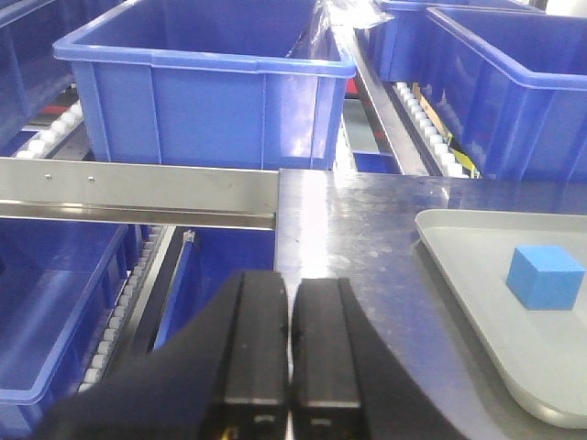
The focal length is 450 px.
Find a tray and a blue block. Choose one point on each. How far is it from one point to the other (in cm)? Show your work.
Tray: at (537, 347), depth ≈ 30.1 cm
Blue block: at (545, 277), depth ≈ 32.4 cm
Difference in the image plane ≈ 4.7 cm
Depth difference = 32.4 - 30.1 = 2.3 cm
Straight-line distance = sqrt(difference in the image plane^2 + depth difference^2) = sqrt(4.7^2 + 2.3^2) = 5.2 cm
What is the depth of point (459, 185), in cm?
56.2
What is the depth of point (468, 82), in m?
0.713
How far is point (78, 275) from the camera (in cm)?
115.1
